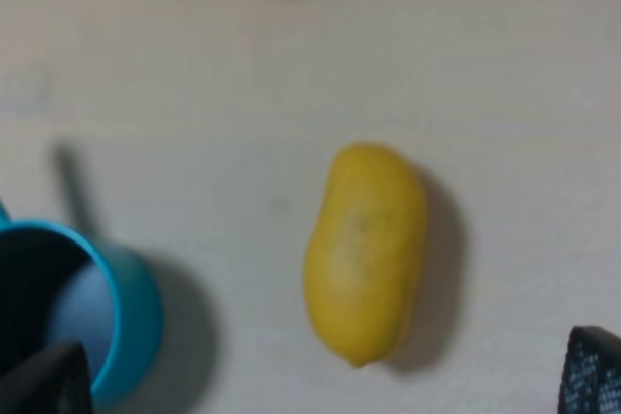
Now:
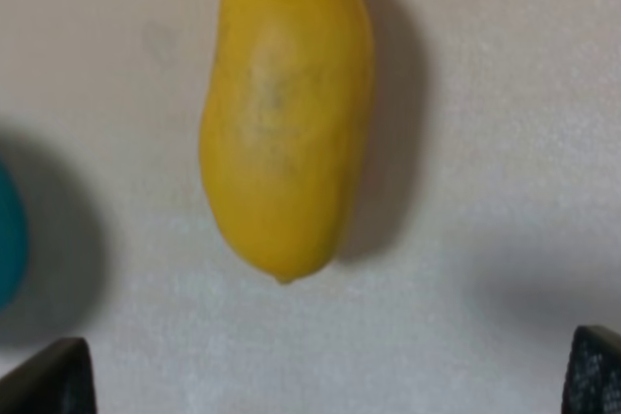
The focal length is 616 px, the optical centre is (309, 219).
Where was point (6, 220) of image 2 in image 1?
[154, 318]
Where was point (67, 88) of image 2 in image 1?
[214, 230]
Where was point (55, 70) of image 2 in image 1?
[209, 218]
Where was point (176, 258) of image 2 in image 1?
[269, 360]
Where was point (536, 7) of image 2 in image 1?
[541, 195]
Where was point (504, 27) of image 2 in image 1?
[519, 207]
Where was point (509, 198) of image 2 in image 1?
[530, 330]
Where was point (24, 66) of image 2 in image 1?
[189, 214]
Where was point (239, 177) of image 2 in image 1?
[333, 277]
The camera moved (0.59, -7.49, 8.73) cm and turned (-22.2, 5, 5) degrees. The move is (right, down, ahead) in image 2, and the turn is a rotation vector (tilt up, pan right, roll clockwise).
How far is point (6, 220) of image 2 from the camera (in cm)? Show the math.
In image 1: (154, 318)
Lens distortion: small
Corrected for the turn = (154, 318) rotated by (22.2, -5, -5) degrees = (92, 92)
Parallax in y = 92 - 220 = -128 px
Pixels from centre = 92 - 219 = -127 px
Depth = (focal length × move down - pixels from centre × move ahead) / parallax = (616 × (-7.49) - (-127) × 8.73) / (-128) = (-4613.84 - (-1108.71)) / (-128) = -3505.13 / (-128) = 27.4 cm
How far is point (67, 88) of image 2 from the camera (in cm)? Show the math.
In image 1: (214, 230)
Lens distortion: small
Corrected for the turn = (214, 230) rotated by (22.2, -5, -5) degrees = (139, -10)
Parallax in y = -10 - 88 = -98 px
Pixels from centre = -10 - 219 = -229 px
Depth = (focal length × move down - pixels from centre × move ahead) / parallax = (616 × (-7.49) - (-229) × 8.73) / (-98) = (-4613.84 - (-1999.17)) / (-98) = -2614.67 / (-98) = 26.7 cm
